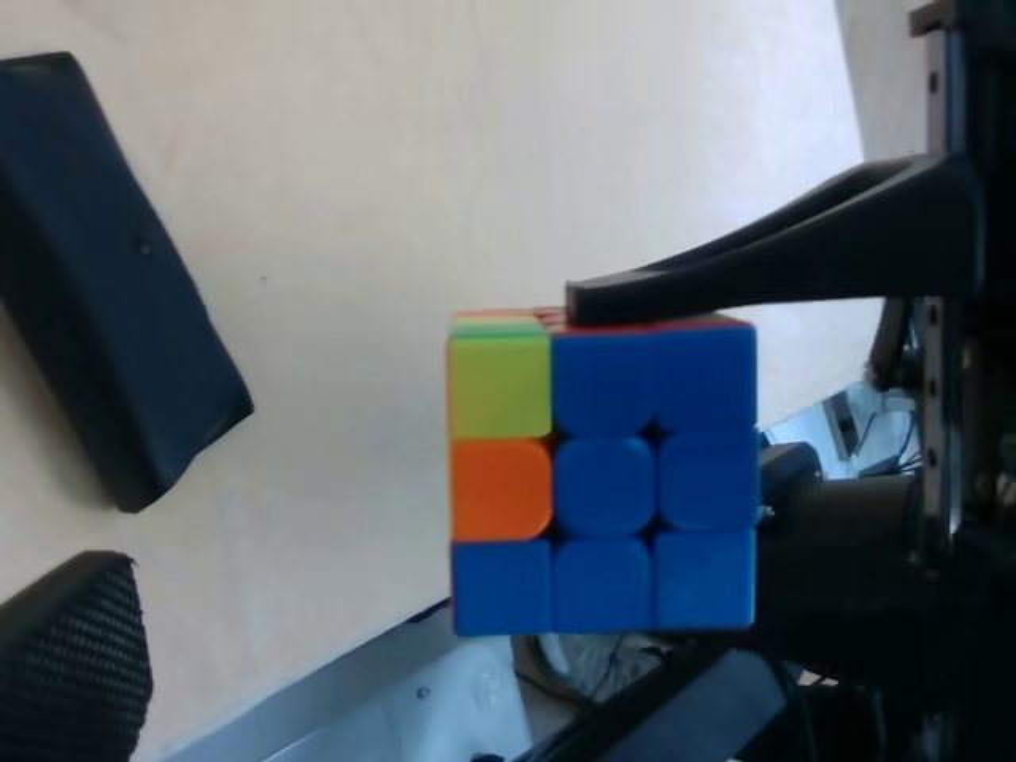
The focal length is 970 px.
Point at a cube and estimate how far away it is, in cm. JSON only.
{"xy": [604, 478], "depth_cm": 15.4}
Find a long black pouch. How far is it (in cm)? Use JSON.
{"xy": [111, 270], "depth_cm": 36.2}
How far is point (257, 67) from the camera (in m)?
0.457
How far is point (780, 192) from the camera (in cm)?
77.0
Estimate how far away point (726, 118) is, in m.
0.729
